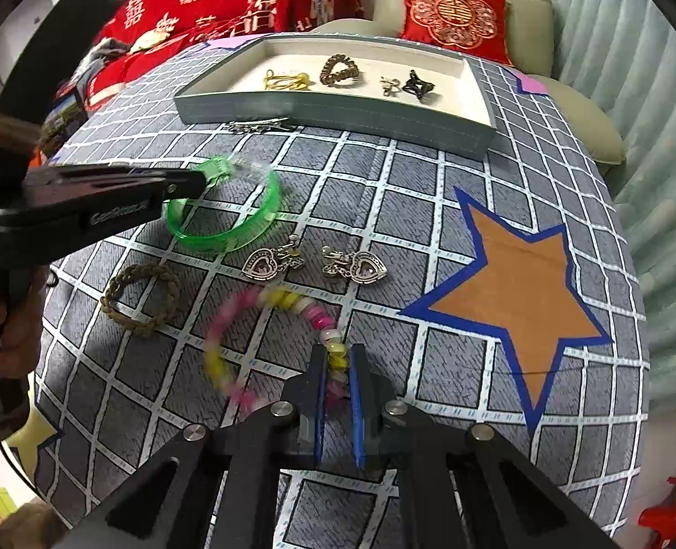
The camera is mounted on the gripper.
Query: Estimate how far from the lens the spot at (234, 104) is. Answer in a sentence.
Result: It's 20.2 centimetres away.
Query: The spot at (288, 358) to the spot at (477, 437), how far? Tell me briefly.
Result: Roughly 9.1 centimetres in a straight line.
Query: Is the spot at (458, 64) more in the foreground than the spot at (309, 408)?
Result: Nope.
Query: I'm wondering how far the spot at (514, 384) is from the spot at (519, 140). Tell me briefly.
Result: Around 24.5 centimetres.
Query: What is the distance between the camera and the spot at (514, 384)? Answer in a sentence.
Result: It's 12.0 centimetres away.
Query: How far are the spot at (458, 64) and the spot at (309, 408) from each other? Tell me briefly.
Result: About 41.2 centimetres, straight-line.
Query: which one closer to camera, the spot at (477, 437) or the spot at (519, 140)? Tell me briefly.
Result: The spot at (477, 437), by the look of it.
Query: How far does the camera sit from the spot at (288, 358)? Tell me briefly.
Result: 12.8 centimetres from the camera.
